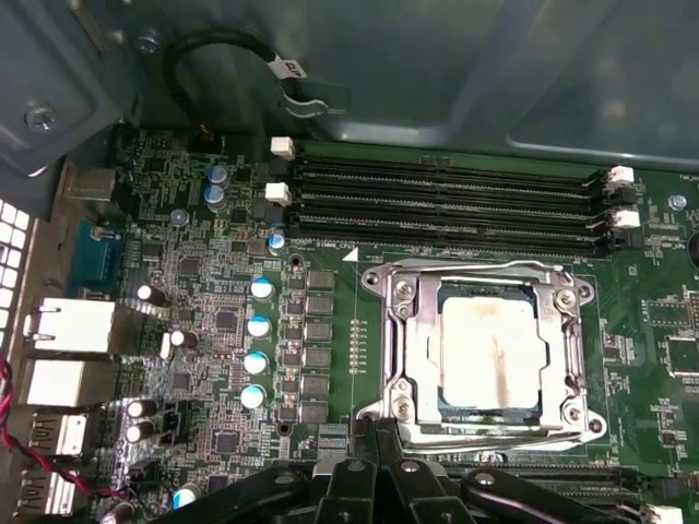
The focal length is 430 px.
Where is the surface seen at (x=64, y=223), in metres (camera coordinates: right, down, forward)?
(-0.101, -0.016, 0.154)

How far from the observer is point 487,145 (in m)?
0.197

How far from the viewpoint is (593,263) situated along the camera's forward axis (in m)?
0.194

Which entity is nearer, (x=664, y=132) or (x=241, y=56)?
(x=241, y=56)

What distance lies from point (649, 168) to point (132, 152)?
0.241m

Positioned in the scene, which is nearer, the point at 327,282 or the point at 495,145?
the point at 327,282

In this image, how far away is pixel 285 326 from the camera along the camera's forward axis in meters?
0.175

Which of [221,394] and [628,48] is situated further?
[221,394]

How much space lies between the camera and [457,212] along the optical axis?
0.190 metres

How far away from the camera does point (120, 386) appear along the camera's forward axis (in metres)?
0.164

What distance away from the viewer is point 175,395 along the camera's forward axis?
0.165 meters

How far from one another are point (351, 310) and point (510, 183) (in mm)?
92

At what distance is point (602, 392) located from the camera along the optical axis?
7.12 inches

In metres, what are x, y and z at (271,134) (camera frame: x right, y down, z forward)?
(-0.034, -0.060, 0.194)

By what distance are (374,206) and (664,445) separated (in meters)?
0.157

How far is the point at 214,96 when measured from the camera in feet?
0.552

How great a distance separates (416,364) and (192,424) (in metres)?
0.089
